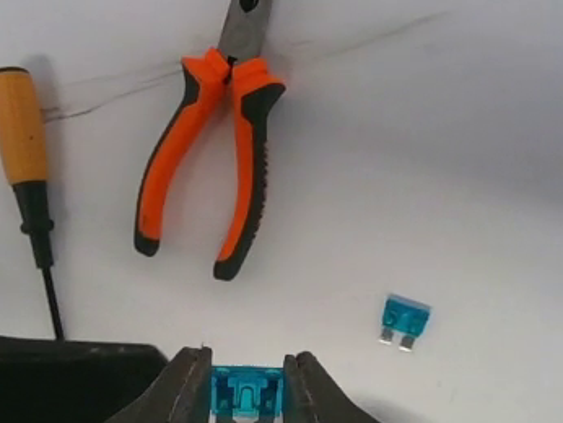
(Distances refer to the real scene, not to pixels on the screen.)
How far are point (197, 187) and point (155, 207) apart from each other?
0.078 ft

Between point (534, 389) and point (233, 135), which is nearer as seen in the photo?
point (534, 389)

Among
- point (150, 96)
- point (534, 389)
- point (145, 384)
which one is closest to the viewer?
point (145, 384)

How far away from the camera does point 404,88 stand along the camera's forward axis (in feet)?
0.951

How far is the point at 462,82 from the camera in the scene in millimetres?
285

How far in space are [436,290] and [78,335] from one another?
0.176 meters

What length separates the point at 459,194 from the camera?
281mm

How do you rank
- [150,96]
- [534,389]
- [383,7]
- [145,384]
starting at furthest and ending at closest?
[150,96] > [383,7] > [534,389] > [145,384]

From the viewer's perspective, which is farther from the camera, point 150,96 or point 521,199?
point 150,96

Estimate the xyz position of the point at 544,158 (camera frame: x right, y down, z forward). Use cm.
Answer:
(11.0, -2.2, 27.5)

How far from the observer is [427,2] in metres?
0.291

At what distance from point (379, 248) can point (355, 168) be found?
3.7 centimetres

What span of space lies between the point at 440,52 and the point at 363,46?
3.3cm

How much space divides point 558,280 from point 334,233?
0.318 ft

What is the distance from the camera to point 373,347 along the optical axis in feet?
0.932

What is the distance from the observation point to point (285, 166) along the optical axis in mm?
299

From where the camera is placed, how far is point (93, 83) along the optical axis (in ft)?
1.057

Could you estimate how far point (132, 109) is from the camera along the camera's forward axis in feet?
1.039

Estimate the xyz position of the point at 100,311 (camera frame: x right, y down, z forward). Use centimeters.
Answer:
(-9.1, 5.0, 31.3)

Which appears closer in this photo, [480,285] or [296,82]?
[480,285]

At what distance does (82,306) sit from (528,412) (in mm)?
214

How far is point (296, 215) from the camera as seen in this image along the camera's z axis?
0.971 ft

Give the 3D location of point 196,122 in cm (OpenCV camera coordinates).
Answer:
(-3.8, -3.9, 29.2)
